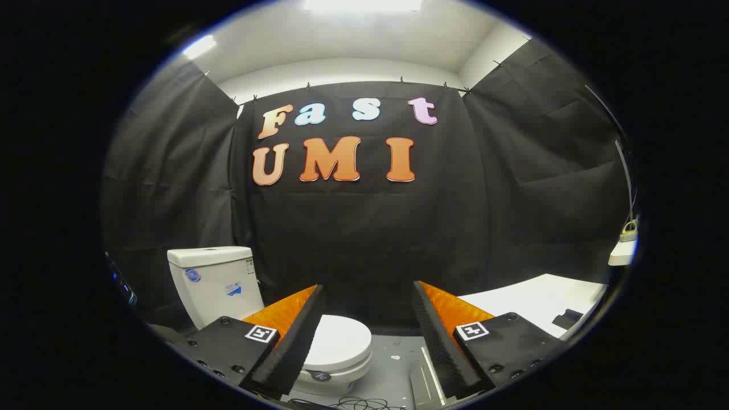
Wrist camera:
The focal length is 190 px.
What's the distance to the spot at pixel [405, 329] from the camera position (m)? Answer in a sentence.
The depth is 1.108 m.
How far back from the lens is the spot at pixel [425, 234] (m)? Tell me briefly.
1.118 m.
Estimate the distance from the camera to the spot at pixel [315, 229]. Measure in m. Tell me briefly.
Depth: 1.185 m.
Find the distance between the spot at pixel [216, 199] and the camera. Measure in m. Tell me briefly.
Somewhere near 1.128 m.
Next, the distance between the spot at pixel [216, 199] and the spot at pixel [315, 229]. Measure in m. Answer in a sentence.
They're about 0.923 m apart.
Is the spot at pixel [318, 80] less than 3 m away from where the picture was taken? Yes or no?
Yes.
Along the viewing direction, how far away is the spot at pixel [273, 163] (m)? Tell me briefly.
Maybe 1.260 m.
